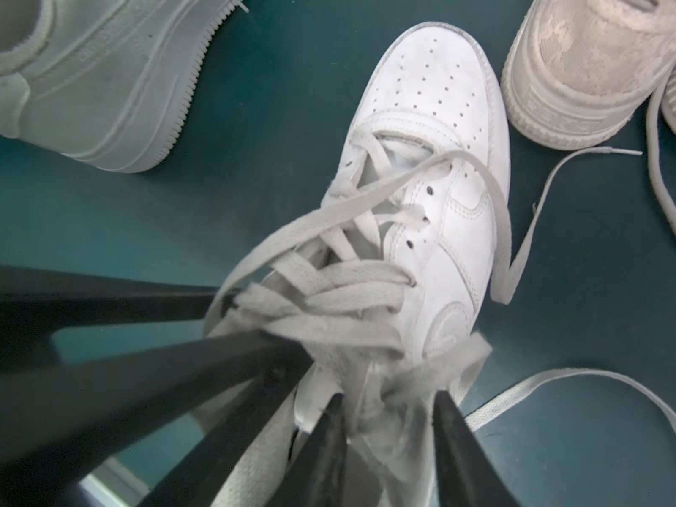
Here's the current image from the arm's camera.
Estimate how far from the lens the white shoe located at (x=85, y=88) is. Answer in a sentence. Looking through the camera, the white shoe located at (x=85, y=88) is about 17 centimetres away.
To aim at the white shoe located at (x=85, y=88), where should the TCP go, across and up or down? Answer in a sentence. Aligning the claw with the white shoe located at (x=85, y=88) in the gripper frame takes 18 centimetres to the left and 9 centimetres up.
